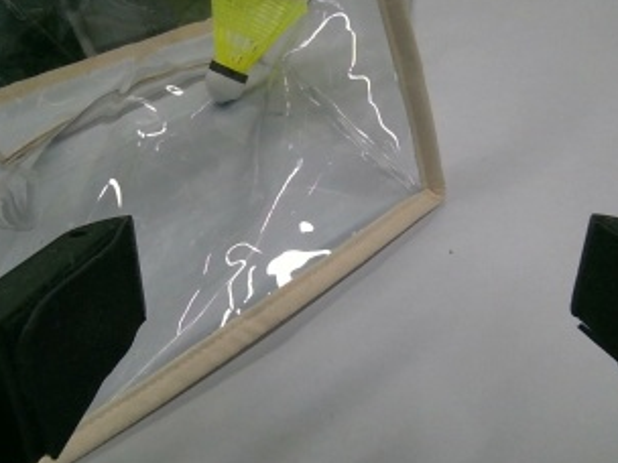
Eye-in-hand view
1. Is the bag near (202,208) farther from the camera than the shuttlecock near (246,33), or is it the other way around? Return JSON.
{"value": "shuttlecock"}
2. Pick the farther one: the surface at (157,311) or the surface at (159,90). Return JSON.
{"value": "surface at (159,90)"}
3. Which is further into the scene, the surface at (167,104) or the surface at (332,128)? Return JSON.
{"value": "surface at (167,104)"}
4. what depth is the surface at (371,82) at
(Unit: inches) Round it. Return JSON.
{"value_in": 12}
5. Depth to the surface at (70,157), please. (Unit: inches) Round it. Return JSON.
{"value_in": 11}
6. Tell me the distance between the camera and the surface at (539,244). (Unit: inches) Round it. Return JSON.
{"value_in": 7}
